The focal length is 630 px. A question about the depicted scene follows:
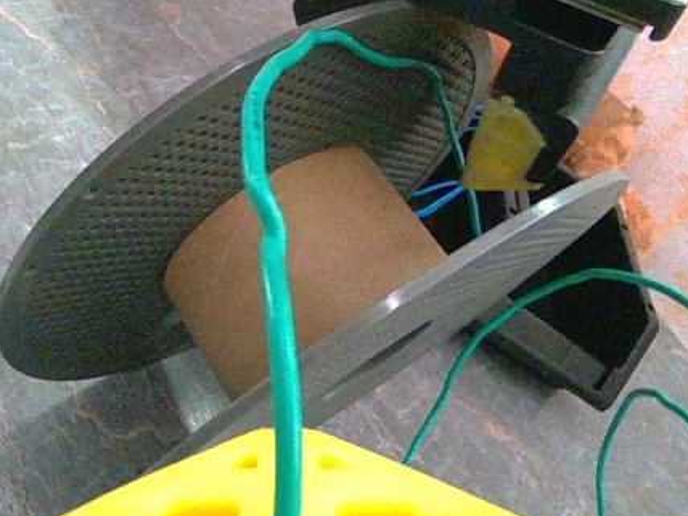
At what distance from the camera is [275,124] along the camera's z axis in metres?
0.169

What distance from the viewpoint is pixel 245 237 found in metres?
0.180

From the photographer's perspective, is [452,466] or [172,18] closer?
[452,466]

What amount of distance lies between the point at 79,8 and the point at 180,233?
1.017ft

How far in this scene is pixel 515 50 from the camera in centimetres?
15.4

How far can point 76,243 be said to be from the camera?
15.9 centimetres

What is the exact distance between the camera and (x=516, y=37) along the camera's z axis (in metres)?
0.151

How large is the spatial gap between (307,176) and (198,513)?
0.128 m

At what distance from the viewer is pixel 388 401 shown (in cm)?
36.0

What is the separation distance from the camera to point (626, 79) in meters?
0.668

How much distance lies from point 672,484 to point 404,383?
0.791 ft

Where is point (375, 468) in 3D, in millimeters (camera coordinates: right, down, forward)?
(4, 26, 79)

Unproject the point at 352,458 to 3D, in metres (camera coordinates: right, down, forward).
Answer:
(0.001, 0.025, 0.081)

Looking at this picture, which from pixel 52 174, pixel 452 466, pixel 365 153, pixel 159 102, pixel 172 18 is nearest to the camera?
pixel 365 153

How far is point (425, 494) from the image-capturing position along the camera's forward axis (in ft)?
0.242

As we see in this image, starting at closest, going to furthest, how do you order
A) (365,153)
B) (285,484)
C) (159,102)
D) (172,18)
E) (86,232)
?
(285,484), (86,232), (365,153), (159,102), (172,18)

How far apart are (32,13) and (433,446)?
361 mm

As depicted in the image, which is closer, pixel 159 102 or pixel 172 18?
pixel 159 102

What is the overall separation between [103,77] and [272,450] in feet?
1.176

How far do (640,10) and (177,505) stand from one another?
13.2cm

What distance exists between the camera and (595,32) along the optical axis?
0.482 feet

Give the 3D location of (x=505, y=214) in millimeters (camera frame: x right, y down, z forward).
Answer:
(103, -28, 412)

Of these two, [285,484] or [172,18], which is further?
[172,18]
